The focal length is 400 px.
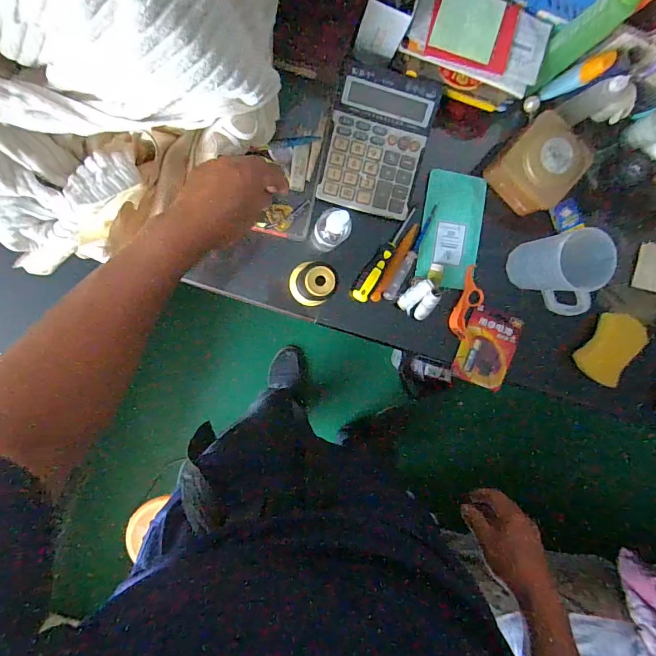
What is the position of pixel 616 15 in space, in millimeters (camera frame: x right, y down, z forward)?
(311, -337, 434)

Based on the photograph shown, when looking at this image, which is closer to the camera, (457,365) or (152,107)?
(152,107)

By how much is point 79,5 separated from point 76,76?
0.315ft

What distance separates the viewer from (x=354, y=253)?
57.2cm

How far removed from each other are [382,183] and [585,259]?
0.915 ft

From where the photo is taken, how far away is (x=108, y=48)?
277mm

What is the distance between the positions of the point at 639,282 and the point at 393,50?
52.2cm

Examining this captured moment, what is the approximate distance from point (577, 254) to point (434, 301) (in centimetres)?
18.9

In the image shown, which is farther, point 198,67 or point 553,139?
point 553,139

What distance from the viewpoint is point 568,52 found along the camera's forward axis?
1.606 feet

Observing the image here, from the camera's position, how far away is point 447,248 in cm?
58.1

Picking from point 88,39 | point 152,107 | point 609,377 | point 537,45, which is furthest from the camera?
point 609,377

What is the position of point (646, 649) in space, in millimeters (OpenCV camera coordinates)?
(704, 709, 887)

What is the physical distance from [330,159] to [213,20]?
0.880 ft

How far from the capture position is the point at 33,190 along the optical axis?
414 millimetres

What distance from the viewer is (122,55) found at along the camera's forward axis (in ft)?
0.92

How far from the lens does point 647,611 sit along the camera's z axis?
966 mm

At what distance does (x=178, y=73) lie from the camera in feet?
0.96

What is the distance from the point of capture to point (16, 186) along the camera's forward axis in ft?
1.33

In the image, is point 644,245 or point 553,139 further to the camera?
point 644,245

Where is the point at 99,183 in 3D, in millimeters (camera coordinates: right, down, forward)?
(-222, -140, 390)

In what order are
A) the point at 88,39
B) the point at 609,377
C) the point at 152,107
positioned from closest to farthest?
1. the point at 88,39
2. the point at 152,107
3. the point at 609,377

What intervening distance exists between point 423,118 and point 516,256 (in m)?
0.24
